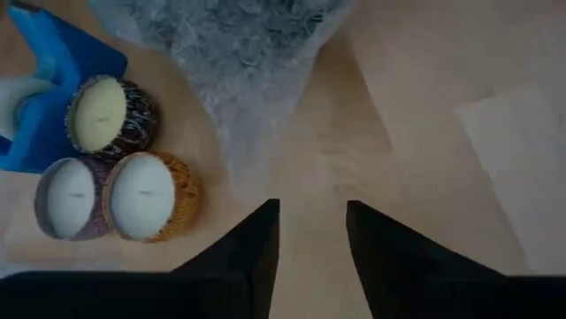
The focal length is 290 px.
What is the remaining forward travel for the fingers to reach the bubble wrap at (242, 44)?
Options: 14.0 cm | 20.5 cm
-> 14.0 cm
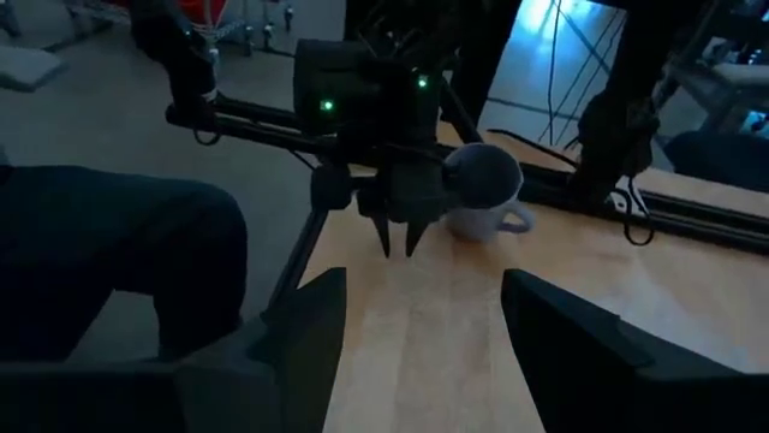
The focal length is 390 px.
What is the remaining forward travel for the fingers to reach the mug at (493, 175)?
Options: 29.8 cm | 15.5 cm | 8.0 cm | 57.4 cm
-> 29.8 cm
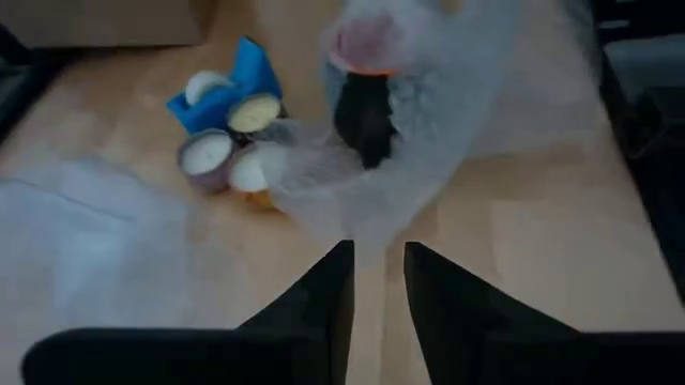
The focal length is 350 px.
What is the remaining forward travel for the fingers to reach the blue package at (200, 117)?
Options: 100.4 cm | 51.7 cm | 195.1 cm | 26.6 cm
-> 26.6 cm
